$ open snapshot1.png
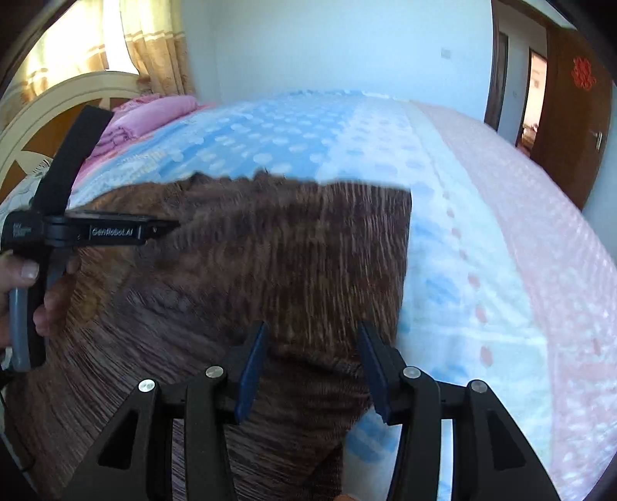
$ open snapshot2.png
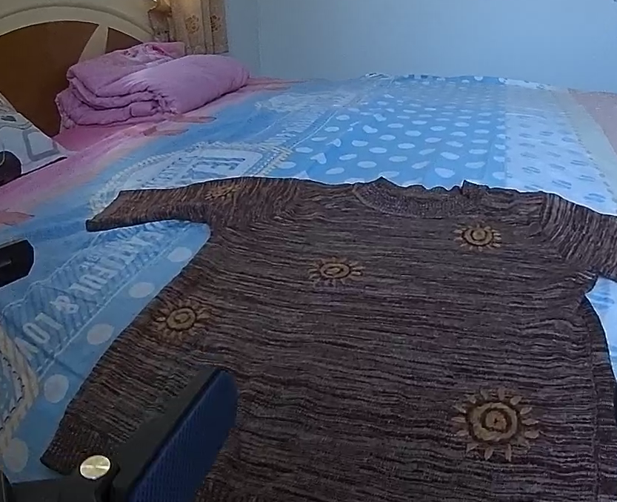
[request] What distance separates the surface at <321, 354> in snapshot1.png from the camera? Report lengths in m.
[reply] 0.122
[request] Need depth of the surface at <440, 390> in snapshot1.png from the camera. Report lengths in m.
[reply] 0.066
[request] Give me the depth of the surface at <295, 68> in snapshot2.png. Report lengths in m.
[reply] 2.560
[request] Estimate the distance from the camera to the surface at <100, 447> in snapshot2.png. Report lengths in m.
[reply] 0.289
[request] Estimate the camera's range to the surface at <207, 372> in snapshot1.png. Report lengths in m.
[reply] 0.071
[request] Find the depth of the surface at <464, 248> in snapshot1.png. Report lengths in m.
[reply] 0.180
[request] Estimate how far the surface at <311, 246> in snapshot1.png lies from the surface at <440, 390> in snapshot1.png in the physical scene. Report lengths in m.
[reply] 0.130
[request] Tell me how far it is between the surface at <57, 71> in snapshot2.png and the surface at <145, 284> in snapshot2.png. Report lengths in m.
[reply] 1.195
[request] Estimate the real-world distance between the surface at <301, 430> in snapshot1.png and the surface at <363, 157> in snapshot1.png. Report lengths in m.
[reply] 0.320
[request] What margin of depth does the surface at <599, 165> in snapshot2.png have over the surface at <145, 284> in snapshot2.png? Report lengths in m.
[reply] 0.169
